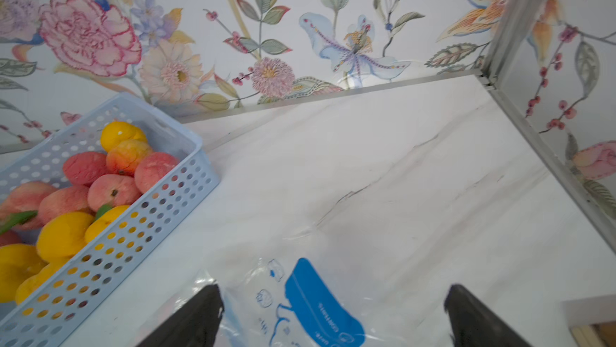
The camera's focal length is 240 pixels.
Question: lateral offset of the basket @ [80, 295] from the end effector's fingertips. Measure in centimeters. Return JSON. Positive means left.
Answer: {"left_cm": 29.4}

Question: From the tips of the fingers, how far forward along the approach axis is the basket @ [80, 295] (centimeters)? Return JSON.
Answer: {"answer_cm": 12.0}

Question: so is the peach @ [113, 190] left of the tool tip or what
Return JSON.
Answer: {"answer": true}

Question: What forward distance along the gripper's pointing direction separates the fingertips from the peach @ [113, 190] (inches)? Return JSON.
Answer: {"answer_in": 9.0}

